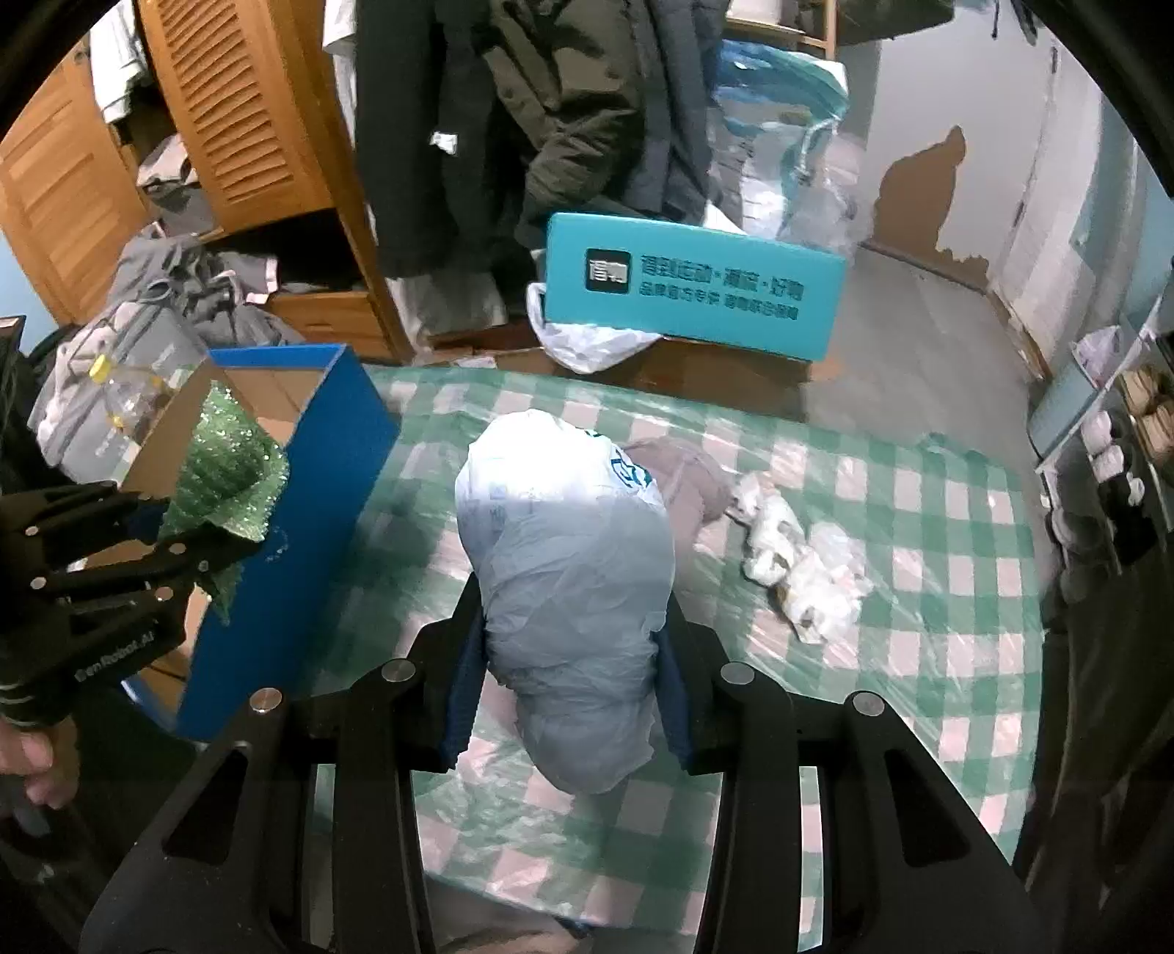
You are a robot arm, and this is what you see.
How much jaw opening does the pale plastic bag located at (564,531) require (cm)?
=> about 4.3 centimeters
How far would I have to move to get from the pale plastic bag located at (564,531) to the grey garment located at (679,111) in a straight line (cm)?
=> about 47.3 centimeters
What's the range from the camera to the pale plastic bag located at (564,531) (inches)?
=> about 3.7 inches
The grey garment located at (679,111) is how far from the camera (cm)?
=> about 34.3 centimeters
